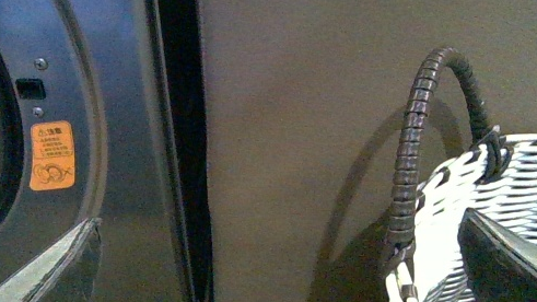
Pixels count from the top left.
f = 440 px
How far above or below the gripper's pointing line is the dark handle in the wrist camera image? Roughly is fine. -> down 9cm
tool tip to the white woven basket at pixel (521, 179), distance please
Roughly is fine. -> around 31cm
Must the jaws be moved left so they line up with the dark handle? (Y/N) -> N
What's the remaining forward stroke to the dark handle? Roughly is fine. -> around 7cm
